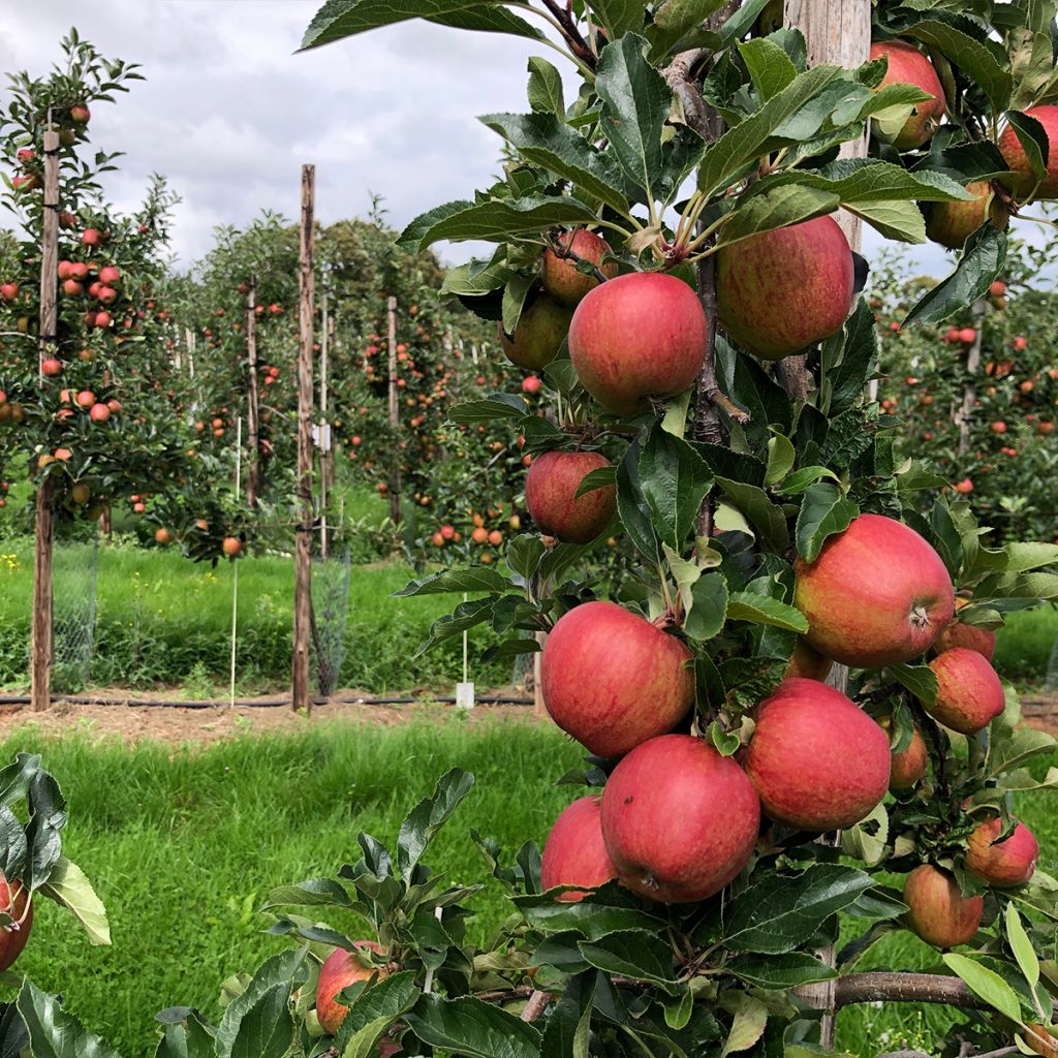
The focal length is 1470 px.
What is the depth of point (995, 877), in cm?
93.8
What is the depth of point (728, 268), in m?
0.759
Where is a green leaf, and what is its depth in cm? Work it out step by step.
Pixel: (492, 220)
Opposite edges: (401, 232), (589, 210)
Apparent size = sqrt((589 - 401)^2 + (232 - 210)^2) = 189 px
Actual size: about 9.5 cm
Depth = focal length * actual size / apparent size = 1470 * 9.5 / 189 = 73.9 cm
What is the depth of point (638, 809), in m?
0.687
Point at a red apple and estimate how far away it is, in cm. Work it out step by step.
Pixel: (678, 819)
Opposite edges: (672, 735), (685, 901)
Apparent size = sqrt((685 - 672)^2 + (901 - 735)^2) = 167 px
Actual size: about 7.9 cm
Depth = focal length * actual size / apparent size = 1470 * 7.9 / 167 = 69.5 cm
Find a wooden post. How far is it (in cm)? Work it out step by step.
Pixel: (848, 52)
Opposite edges: (827, 1045), (834, 0)
Apparent size = sqrt((834 - 827)^2 + (1045 - 0)^2) = 1045 px
Actual size: about 61.2 cm
Depth = focal length * actual size / apparent size = 1470 * 61.2 / 1045 = 86.1 cm
